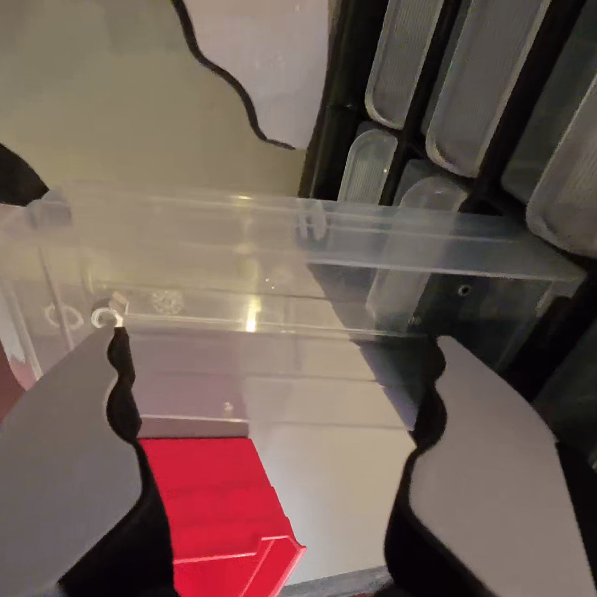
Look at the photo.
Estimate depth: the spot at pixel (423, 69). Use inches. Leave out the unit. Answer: 6
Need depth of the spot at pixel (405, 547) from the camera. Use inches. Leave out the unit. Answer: 3
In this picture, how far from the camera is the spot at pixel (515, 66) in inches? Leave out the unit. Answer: 5
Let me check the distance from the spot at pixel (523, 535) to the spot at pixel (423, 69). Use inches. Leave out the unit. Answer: 6
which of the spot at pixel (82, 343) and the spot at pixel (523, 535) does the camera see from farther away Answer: spot at pixel (82, 343)
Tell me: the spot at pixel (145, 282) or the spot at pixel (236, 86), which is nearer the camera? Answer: spot at pixel (236, 86)
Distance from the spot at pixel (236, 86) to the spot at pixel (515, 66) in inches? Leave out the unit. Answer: 3
